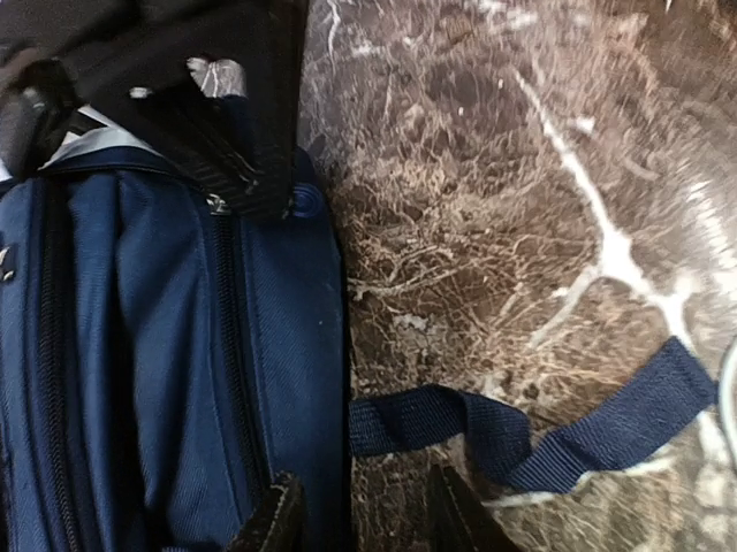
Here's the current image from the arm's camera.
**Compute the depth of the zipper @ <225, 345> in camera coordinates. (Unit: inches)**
5.1 in

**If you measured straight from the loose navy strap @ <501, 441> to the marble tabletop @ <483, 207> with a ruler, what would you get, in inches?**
3.5 in

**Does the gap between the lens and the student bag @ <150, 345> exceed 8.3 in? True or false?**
false

